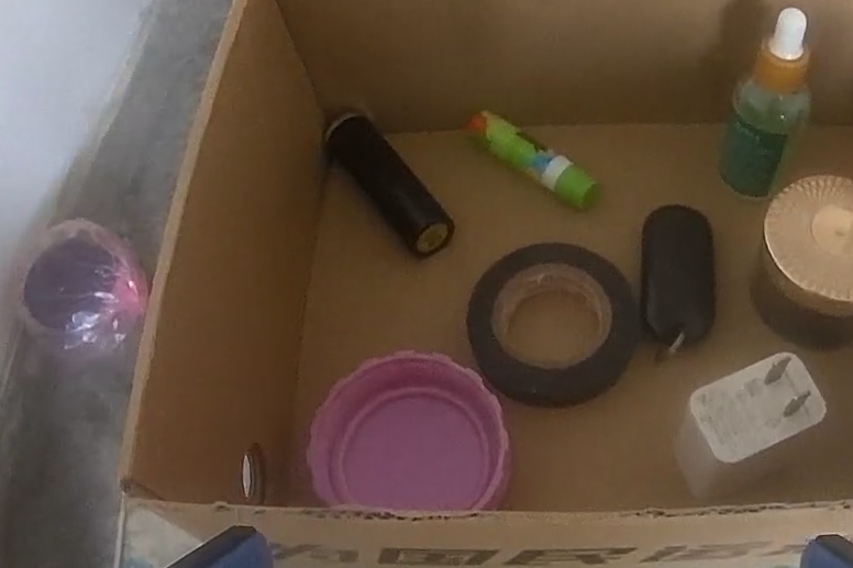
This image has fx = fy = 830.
Prompt: The black tape roll less wide than 200mm?
a) No
b) Yes
Response: b)

Prompt: Compute the depth of the cardboard box at (616,41) in camera coordinates.
a) 338mm
b) 224mm
c) 510mm
d) 768mm
Response: a)

Prompt: Work out how far the gold ribbed lid at (835,244) is from the cardboard box at (616,41).
a) 73mm
b) 128mm
Response: b)

Prompt: Quick one: depth of the gold ribbed lid?
a) 149mm
b) 74mm
c) 299mm
d) 602mm
Response: c)

